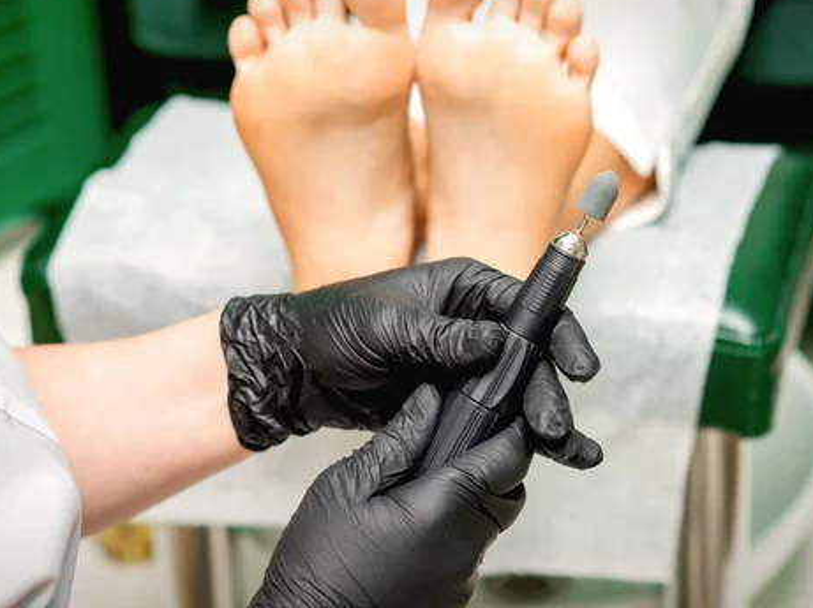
[request] How far is the black latex glove at [390, 355] from me, looking through this camera (mm)?
[reply] 987 millimetres
[request] Taking depth into account, what's the distance between the black latex glove at [390, 355] and the electric nail drill at [522, 337] (mm)?
[reply] 109 millimetres
[request] What's the camera depth reading for the surface at [286, 18] (mm)?
[reply] 1154 millimetres
